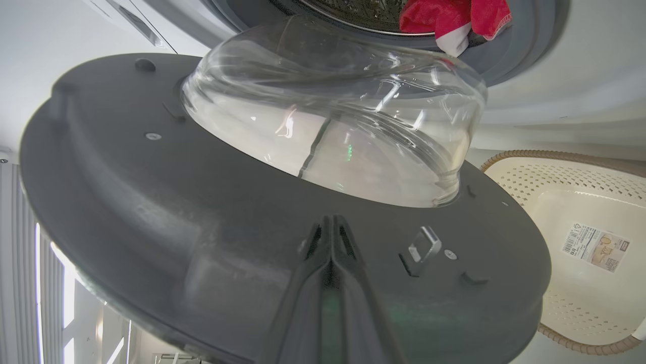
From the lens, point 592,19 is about 0.151 m away.
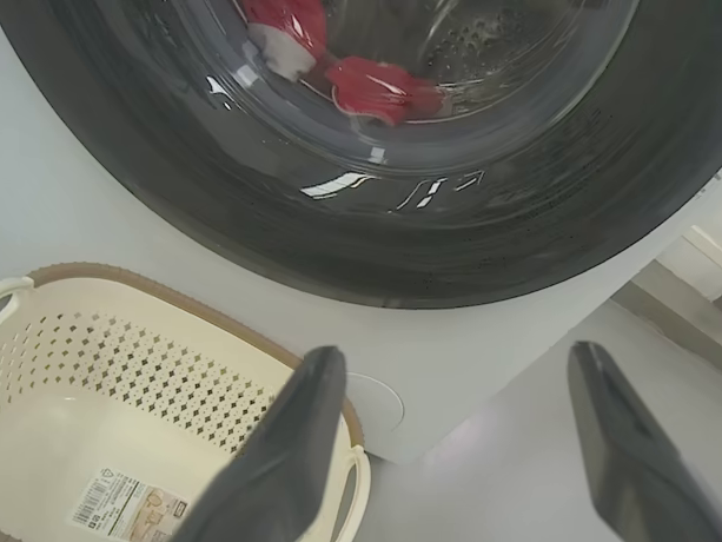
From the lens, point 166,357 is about 0.560 m away.
